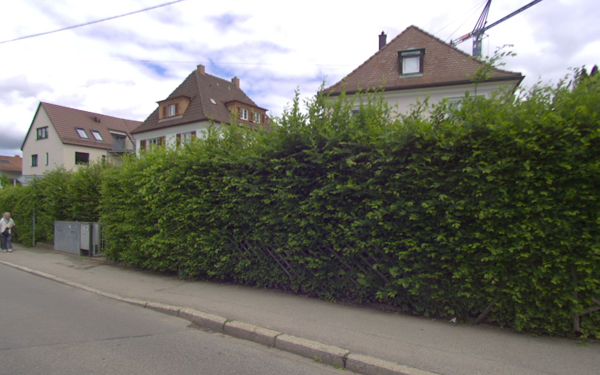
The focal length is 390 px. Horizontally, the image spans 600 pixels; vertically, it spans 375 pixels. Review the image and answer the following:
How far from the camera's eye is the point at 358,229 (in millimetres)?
5751

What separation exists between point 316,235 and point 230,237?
236 centimetres

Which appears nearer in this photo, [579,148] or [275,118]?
[579,148]

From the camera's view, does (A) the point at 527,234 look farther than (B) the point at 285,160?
No

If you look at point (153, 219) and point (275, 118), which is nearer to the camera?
point (275, 118)

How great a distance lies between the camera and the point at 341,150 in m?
5.88

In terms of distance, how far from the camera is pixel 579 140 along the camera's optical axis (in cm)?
443

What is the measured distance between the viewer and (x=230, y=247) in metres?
7.65

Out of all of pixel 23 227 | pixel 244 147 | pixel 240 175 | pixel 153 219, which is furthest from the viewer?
pixel 23 227

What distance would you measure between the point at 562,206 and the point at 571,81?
1609mm

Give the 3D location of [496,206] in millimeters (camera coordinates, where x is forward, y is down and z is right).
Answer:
(4852, 222, 2372)

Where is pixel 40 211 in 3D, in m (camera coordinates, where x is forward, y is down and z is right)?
(15.04, 0.93, -10.31)

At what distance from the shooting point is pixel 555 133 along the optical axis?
4542mm

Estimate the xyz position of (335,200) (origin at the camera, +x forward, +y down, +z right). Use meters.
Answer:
(6.09, 0.19, 0.54)

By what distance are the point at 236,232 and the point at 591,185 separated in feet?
18.1

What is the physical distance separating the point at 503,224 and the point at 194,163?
19.6ft

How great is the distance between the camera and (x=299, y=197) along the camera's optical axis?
642 centimetres

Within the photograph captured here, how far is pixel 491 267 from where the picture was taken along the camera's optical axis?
4769 millimetres

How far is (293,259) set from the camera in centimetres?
660

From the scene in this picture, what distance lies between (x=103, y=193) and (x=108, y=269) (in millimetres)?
3809

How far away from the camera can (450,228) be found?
17.0 feet

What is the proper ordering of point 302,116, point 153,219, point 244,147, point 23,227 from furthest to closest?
point 23,227 → point 153,219 → point 244,147 → point 302,116

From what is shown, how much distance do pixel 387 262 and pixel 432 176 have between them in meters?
1.32
